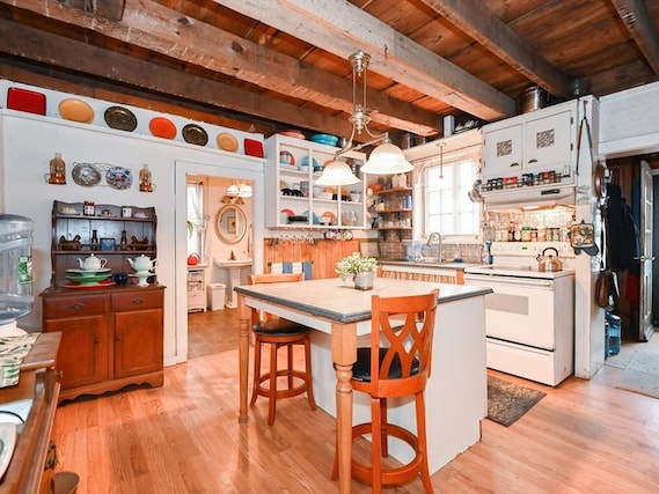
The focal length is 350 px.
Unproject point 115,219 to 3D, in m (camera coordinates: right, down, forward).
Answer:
(-1.85, -0.24, 3.02)

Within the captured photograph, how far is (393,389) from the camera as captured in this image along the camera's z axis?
1.50 metres

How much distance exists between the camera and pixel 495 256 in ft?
12.3

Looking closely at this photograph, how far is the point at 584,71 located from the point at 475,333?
9.37ft

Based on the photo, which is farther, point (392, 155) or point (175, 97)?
point (175, 97)

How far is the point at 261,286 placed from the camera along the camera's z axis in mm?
2375

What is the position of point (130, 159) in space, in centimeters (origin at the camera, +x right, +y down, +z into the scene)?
(-185, -82, 324)

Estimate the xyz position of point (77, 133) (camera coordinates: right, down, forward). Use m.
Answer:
(-2.15, -0.97, 2.98)

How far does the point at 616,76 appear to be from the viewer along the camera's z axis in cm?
317

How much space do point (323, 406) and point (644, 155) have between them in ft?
15.8

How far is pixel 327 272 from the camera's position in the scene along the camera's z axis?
4680mm

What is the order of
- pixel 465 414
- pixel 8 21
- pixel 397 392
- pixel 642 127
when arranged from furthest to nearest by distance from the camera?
pixel 642 127 > pixel 8 21 > pixel 465 414 > pixel 397 392

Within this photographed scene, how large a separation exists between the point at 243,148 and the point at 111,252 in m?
1.76

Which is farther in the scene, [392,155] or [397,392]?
[392,155]

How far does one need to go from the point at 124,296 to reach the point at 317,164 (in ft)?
8.60

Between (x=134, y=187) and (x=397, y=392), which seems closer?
(x=397, y=392)

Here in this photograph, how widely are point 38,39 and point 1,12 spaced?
22 centimetres

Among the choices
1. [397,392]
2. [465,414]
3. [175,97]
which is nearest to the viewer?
[397,392]

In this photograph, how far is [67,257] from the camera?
9.62 ft

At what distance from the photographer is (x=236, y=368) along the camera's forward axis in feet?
10.9

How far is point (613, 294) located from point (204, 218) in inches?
222

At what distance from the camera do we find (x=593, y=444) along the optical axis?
2.02 meters

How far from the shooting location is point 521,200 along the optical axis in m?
3.39
